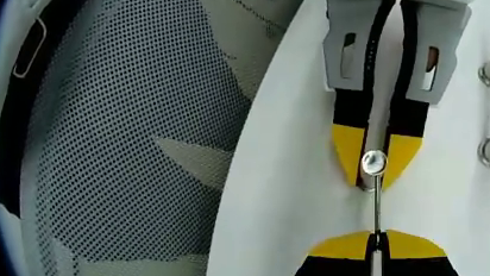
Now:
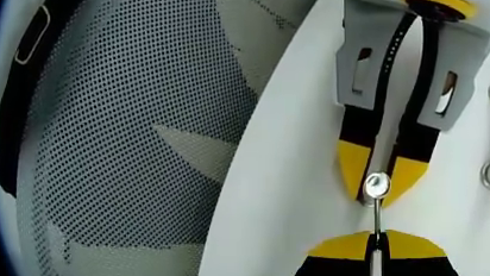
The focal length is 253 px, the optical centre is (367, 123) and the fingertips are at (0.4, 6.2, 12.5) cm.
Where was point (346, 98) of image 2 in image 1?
[336, 82]
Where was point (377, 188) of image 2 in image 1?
[374, 166]
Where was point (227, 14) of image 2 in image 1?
[218, 23]
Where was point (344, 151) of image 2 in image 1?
[339, 137]
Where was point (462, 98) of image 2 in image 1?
[446, 70]
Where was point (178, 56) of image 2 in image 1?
[174, 66]
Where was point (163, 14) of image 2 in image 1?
[156, 23]
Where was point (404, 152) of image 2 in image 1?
[397, 130]
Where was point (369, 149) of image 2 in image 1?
[363, 130]
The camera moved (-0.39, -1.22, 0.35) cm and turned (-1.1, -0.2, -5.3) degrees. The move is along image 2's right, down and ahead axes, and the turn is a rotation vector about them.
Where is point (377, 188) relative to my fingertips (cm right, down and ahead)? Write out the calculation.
Same point in image 1: (374, 166)
Lens distortion: small
Without the rotation = (374, 166) rotated by (1.1, 0.2, 5.3) degrees = (371, 162)
Shift in y = 162 − 188 = -26 px
Pixels from centre = 162 − 123 = 39 px
Depth = (focal length × move down − pixels from centre × move ahead) ÷ shift = (253 × (-1.22) − 39 × 0.35) ÷ (-26) = (-308.66 − 13.65) ÷ (-26) = -322.31 ÷ (-26) = 12.4 cm
Right of the camera = (x − centre x) × depth ÷ focal length = (377 − 367) × 12.4 ÷ 253 = 0.5 cm
Down from the camera = (y − centre y) × depth ÷ focal length = (188 − 123) × 12.4 ÷ 253 = 3.2 cm
From the fingertips = (right, down, depth) − fingertips = (0.5, 3.2, 12.4) − (0.4, 6.2, 12.5) = (0.1, -3.0, -0.1) cm
Would the fingertips close on that exact spot? no
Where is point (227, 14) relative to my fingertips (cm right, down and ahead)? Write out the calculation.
Same point in image 1: (218, 23)
Lens distortion: too large to triangulate
Depth by eye ≈ 20.1 cm
Right of the camera ≈ -13.6 cm
Down from the camera ≈ -10.5 cm
From the fingertips = (right, down, depth) − fingertips = (-13.6, -10.5, 20.1) − (0.4, 6.2, 12.5) = (-14.0, -16.7, 7.6) cm
Would the fingertips close on that exact spot? no
